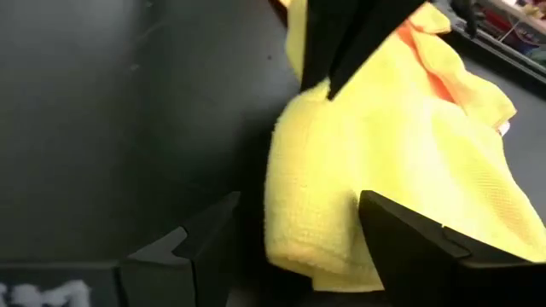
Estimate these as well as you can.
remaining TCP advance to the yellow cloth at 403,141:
0.046 m
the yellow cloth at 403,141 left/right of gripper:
right
